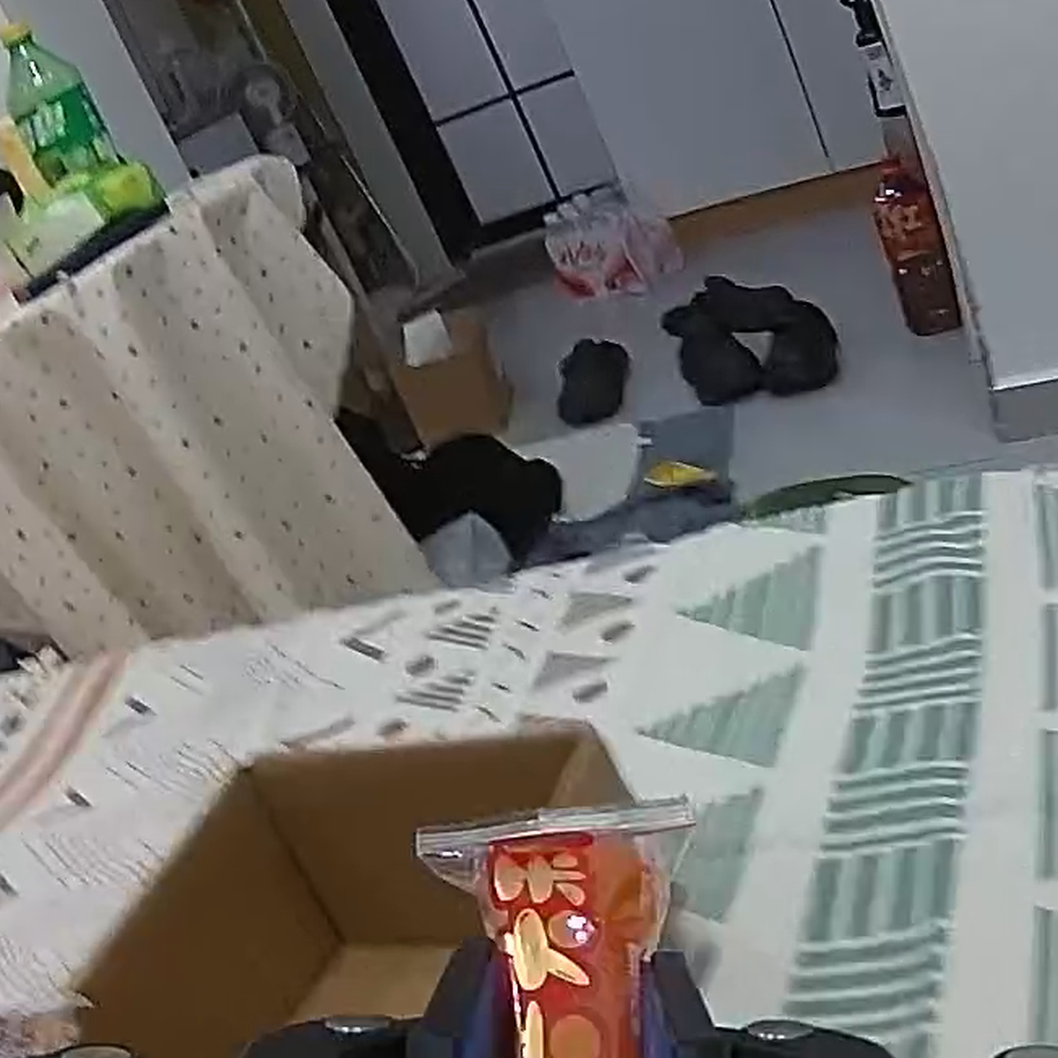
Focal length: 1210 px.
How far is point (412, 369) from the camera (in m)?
2.114
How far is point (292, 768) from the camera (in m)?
0.434
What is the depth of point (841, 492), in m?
1.548
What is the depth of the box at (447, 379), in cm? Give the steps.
True size ≈ 17.7 cm
Edges: (400, 397), (493, 362)
Size in the image = √((493 - 400)² + (397 - 362)²) = 99 px
Distance = focal length × true size / size in the image = 1210 × 17.7 / 99 = 216.3 cm
